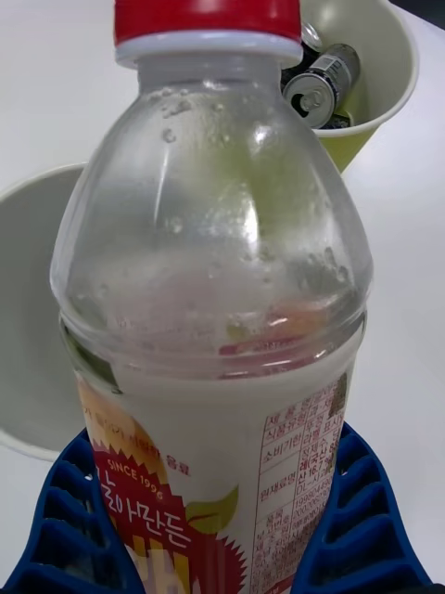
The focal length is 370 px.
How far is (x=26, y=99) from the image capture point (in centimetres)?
52.3

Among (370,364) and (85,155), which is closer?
(370,364)

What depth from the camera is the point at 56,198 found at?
27.9cm

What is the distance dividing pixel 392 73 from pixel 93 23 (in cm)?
49.9

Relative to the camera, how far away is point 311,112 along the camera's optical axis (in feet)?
1.164

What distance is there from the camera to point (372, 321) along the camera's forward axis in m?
0.488

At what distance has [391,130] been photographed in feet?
1.927

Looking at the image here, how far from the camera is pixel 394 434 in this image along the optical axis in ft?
1.464

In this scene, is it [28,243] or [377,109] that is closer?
[28,243]

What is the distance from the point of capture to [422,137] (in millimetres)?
588

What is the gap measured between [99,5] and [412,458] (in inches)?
32.45

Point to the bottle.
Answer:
(213,306)

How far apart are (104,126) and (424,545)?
675mm

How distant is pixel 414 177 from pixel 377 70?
24.6cm

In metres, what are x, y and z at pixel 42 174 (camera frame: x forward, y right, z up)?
(0.262, -0.130, 0.090)

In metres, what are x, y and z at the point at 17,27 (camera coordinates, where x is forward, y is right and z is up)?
(0.567, -0.320, 0.425)

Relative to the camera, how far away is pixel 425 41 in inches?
25.79
